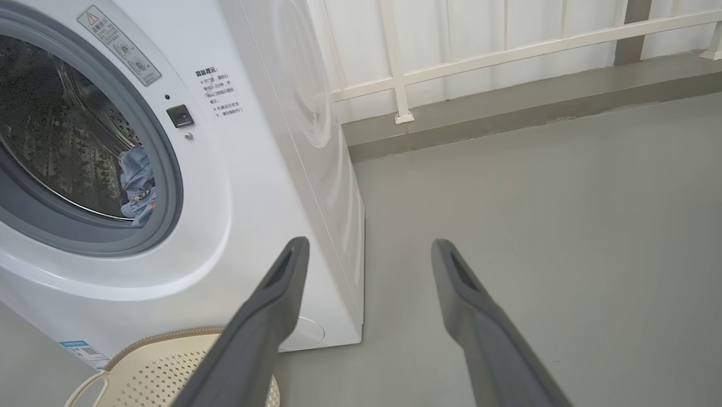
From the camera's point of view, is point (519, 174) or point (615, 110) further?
point (615, 110)

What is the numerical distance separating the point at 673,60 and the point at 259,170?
1420mm

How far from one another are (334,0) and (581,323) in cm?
103.4

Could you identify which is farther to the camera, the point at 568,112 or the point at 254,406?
the point at 568,112

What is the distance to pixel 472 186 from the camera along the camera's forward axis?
827 millimetres

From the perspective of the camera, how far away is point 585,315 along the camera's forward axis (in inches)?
18.31

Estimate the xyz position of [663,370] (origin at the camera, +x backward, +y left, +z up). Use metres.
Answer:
(-0.377, -0.392, -0.215)

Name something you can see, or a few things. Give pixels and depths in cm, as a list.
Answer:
- white railing [525, 45]: 100.6 cm

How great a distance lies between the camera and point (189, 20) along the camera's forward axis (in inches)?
10.04

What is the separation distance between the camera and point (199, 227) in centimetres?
40.5

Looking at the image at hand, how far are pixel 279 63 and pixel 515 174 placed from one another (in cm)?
69.6

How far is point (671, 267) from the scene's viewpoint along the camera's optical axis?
0.485 metres

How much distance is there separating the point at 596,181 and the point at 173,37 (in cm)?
85.2

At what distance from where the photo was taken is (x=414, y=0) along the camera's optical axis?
938 millimetres

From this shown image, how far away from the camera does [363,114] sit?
3.783 feet

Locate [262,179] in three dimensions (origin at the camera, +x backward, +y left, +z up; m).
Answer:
(-0.341, 0.108, 0.026)

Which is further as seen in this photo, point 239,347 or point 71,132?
point 71,132

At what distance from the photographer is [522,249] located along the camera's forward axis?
603mm
